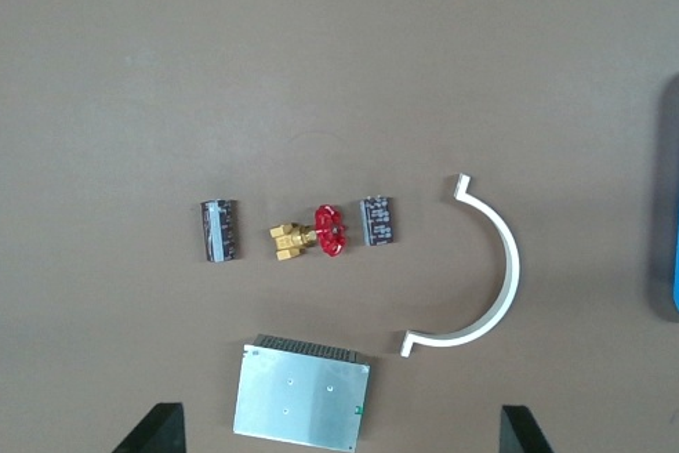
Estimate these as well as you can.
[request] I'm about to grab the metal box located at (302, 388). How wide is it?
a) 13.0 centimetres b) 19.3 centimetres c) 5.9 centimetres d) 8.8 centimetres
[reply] a)
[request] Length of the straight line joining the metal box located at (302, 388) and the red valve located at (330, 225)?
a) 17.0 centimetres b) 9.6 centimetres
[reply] a)
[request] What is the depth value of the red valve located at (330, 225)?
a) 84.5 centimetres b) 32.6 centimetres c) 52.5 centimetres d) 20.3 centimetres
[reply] c)
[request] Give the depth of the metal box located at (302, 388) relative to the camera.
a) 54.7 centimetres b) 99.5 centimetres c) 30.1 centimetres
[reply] a)
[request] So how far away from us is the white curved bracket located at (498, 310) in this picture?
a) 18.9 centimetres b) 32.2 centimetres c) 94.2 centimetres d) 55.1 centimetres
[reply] d)
